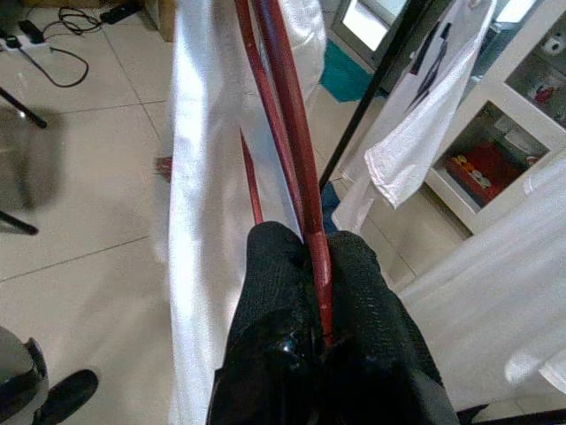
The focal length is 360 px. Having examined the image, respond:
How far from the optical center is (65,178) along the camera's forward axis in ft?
3.332

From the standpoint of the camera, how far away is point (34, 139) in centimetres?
107.3

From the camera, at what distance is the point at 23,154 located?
1030 mm

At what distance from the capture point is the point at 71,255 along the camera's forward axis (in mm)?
892

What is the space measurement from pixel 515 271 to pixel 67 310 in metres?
0.957

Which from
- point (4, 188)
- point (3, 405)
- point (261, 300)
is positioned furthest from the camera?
point (4, 188)

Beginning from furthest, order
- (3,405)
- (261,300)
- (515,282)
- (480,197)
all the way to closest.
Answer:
(480,197) > (515,282) > (3,405) > (261,300)

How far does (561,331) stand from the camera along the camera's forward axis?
1.756ft

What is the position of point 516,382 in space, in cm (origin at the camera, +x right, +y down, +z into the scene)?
(37.0, 27.6, 56.3)

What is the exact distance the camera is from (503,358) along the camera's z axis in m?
0.617

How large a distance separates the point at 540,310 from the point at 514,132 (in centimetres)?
69.4

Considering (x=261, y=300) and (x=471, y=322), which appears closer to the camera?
(x=261, y=300)

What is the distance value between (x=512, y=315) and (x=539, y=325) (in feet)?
0.208

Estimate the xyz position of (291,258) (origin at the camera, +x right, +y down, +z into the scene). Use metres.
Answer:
(0.002, 0.010, 0.074)

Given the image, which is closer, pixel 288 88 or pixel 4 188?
pixel 288 88

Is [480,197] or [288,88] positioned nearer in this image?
[288,88]

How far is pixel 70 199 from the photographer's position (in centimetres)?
97.9

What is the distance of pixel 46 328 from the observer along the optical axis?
0.794 m

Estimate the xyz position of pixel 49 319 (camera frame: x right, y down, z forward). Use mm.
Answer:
(-534, 251, 805)

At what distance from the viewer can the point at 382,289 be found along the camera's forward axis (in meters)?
0.069

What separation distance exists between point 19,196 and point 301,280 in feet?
3.720

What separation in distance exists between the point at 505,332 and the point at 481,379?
0.097m

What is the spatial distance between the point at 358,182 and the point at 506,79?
2.082 feet
